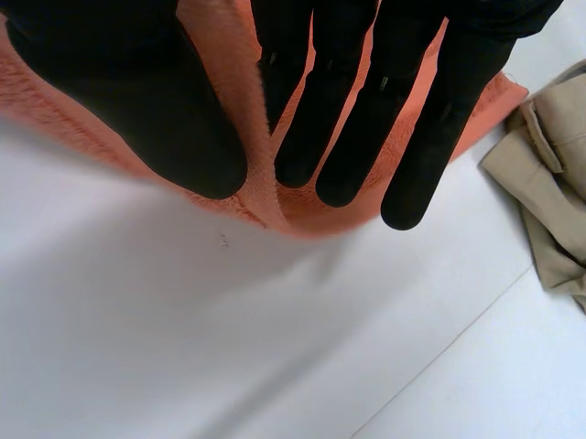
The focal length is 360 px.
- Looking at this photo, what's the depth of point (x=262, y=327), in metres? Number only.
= 0.190
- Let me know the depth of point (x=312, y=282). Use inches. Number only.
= 8.0
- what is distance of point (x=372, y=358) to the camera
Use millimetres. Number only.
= 207
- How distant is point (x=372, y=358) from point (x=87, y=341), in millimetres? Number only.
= 149
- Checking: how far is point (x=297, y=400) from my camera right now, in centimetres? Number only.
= 18.9
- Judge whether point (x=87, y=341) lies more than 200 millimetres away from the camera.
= No
